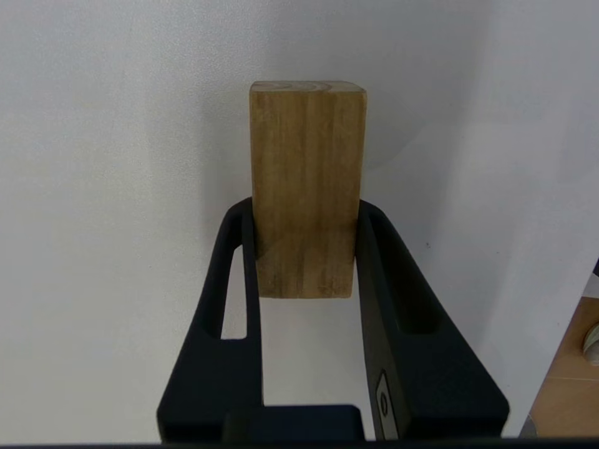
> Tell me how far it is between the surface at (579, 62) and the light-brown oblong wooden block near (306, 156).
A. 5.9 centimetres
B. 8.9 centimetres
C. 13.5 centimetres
B
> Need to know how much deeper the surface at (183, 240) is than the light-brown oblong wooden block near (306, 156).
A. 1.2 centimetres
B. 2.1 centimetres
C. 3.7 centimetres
C
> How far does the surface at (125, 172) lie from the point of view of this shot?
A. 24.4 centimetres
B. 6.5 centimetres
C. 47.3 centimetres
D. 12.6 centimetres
D
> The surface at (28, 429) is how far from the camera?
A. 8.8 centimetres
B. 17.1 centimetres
B
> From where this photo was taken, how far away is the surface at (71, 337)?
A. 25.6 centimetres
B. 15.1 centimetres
B
